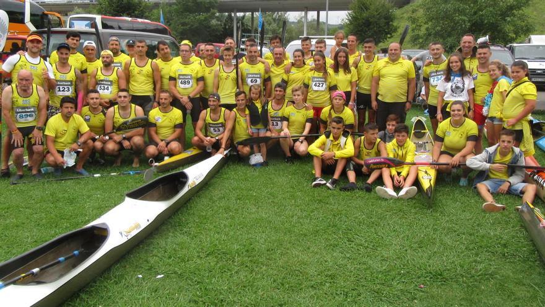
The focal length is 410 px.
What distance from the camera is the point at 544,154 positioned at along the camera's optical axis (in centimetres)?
721

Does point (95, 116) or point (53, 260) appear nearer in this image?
point (53, 260)

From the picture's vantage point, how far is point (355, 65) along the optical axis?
23.0 ft

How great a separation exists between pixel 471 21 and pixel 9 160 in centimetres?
1875

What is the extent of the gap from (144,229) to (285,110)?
3.46m

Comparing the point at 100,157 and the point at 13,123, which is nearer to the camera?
the point at 13,123

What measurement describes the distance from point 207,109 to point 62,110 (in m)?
2.13

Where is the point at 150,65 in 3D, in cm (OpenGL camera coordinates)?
(-209, 150, -698)

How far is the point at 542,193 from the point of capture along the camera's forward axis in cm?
483

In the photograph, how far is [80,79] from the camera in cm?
682

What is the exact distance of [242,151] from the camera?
6605 mm

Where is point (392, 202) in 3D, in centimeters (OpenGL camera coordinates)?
(143, -58, -486)

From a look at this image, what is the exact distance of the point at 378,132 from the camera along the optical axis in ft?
21.1

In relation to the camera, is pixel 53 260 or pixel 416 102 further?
pixel 416 102

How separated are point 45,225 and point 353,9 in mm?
30831

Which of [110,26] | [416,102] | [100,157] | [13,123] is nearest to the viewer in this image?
[13,123]

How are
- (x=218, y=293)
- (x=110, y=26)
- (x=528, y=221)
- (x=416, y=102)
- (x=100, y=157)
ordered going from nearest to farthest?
(x=218, y=293)
(x=528, y=221)
(x=100, y=157)
(x=416, y=102)
(x=110, y=26)

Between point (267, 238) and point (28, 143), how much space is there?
4.30 metres

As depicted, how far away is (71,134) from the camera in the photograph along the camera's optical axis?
20.0 feet

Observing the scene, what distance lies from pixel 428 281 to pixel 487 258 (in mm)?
737

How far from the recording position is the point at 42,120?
5852 millimetres

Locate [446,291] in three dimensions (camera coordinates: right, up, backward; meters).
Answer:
(1.33, -1.06, -3.14)

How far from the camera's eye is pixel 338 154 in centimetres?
562
